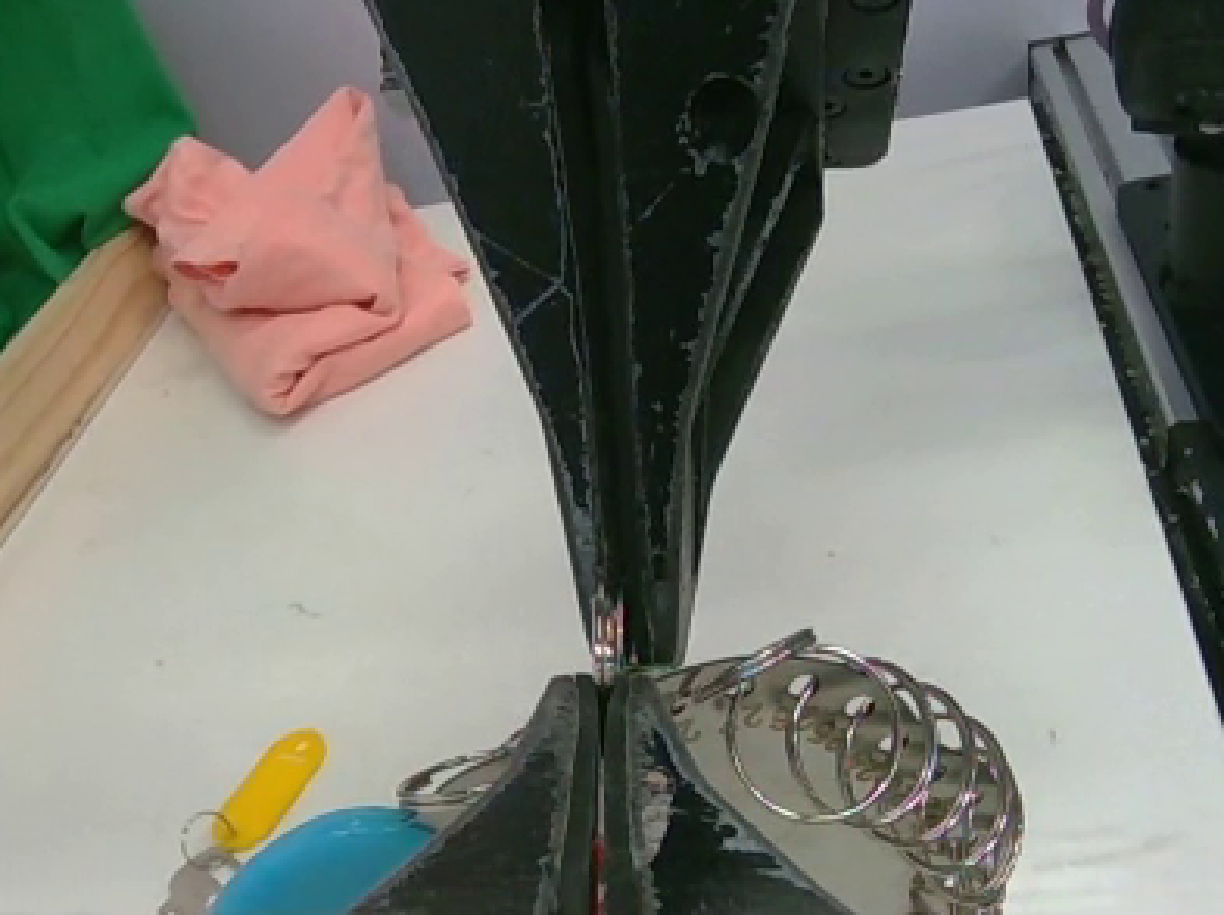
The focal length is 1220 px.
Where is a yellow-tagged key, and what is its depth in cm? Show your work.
Position in the image: (263, 792)
Edges: (224, 851), (314, 731)
Span in the image = √((314 − 224)² + (851 − 731)²) = 150 px
Physical span ≈ 4.7 cm
Depth = focal length × physical span / span in the image = 1220 × 4.7 / 150 = 38.2 cm
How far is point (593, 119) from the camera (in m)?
0.126
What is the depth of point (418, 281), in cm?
60.8
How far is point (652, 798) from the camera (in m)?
0.101
